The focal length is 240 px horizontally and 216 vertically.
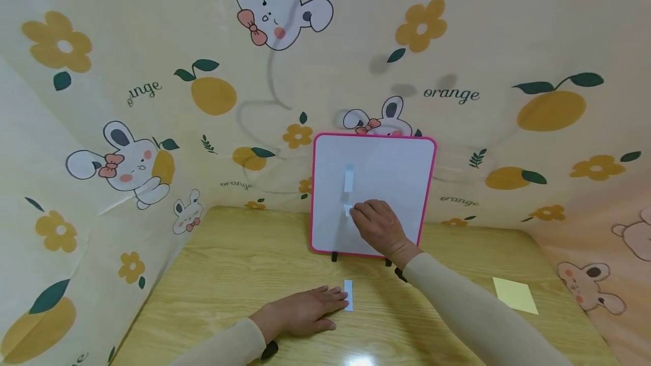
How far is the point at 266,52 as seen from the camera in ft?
1.351

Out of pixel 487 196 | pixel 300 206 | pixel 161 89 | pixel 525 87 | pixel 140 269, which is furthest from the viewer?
pixel 300 206

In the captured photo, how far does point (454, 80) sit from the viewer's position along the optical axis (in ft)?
1.422

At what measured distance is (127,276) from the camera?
50.5 cm

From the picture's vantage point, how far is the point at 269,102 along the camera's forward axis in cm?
48.7

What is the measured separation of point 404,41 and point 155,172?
0.565 m

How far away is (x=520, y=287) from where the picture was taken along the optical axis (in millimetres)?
579

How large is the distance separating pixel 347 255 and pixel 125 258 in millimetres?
500

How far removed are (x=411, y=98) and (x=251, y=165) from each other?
41.2 centimetres

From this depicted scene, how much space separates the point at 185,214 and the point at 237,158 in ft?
0.848

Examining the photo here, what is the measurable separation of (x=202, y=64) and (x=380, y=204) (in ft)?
1.404

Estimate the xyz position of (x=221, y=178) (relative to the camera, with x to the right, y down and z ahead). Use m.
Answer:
(-0.277, -0.015, 0.685)

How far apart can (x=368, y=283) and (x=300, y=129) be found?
44.3cm

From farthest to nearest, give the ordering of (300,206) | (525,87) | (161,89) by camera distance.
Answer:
(300,206), (161,89), (525,87)

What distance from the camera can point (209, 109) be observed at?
1.592 feet

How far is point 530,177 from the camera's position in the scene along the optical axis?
0.545m

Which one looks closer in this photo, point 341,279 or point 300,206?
point 341,279

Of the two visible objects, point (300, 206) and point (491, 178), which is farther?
point (300, 206)

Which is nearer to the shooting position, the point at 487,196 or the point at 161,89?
the point at 161,89

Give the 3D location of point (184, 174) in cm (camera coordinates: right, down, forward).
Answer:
(-35.7, -2.4, 64.1)

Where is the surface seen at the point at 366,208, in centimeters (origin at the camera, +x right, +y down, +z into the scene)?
(9.4, 5.7, 49.1)

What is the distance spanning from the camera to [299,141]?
0.576m

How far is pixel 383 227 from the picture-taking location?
47.5cm
